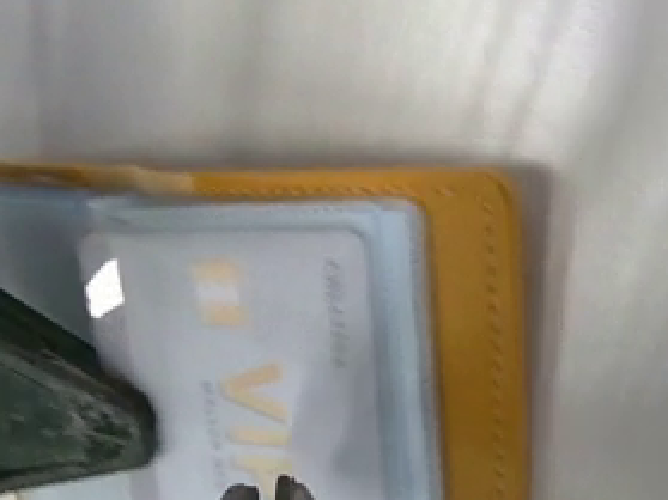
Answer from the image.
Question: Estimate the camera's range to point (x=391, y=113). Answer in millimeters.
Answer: 153

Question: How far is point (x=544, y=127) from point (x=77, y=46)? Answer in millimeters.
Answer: 114

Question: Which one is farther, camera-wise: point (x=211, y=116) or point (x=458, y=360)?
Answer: point (x=211, y=116)

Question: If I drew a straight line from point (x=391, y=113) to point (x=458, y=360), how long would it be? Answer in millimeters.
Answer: 40

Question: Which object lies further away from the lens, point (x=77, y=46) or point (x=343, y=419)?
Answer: point (x=77, y=46)

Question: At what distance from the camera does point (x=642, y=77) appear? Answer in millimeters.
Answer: 126

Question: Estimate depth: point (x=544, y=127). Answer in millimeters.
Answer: 136

